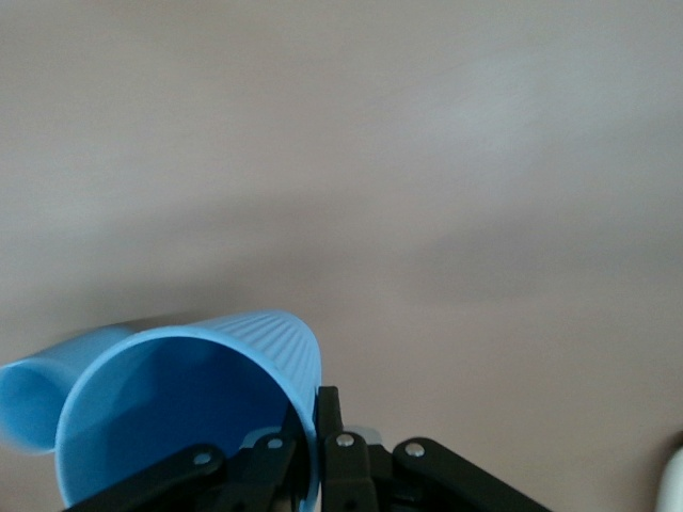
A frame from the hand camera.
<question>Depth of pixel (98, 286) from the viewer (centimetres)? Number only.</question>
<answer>40.9</answer>
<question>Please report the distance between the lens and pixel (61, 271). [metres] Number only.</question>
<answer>0.407</answer>
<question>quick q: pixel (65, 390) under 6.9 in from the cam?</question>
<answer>No.</answer>
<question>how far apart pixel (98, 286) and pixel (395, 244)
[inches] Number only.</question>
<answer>11.7</answer>
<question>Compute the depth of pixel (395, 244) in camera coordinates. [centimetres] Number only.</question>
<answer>38.6</answer>
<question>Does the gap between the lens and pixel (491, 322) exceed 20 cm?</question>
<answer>Yes.</answer>
